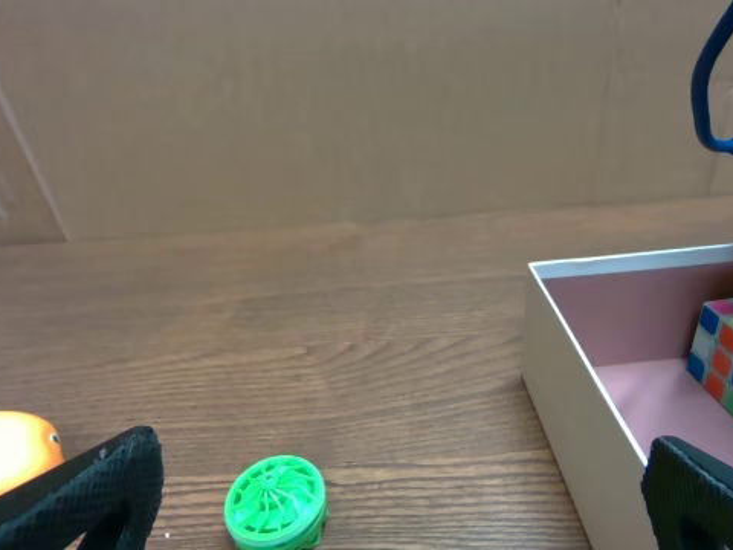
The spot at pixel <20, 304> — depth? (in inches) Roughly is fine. About 20 inches.
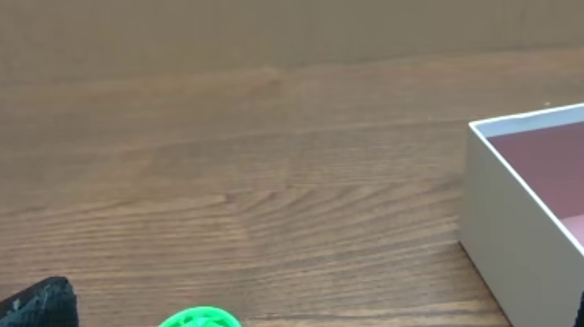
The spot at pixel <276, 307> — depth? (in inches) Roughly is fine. About 12 inches.
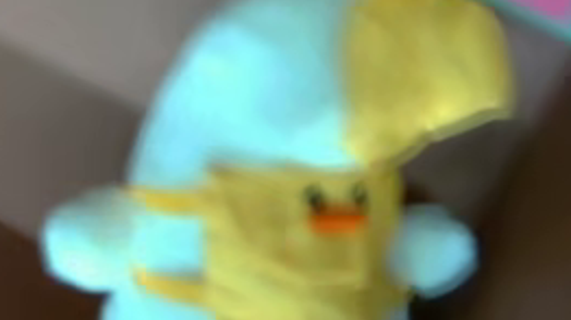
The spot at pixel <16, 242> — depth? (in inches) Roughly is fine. About 9 inches.
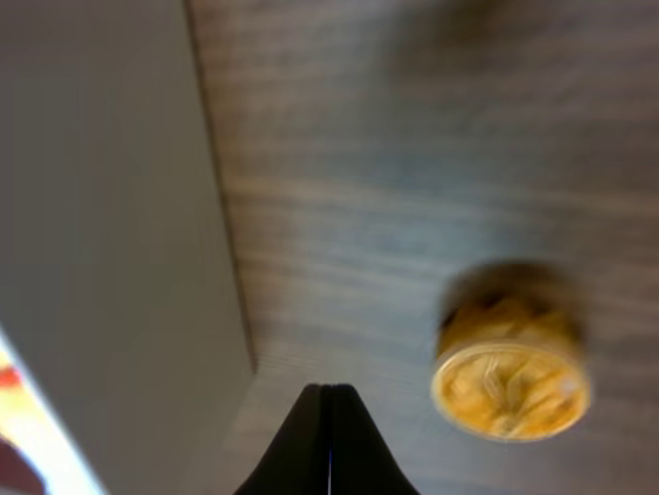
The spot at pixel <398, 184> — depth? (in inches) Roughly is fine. About 6 inches.
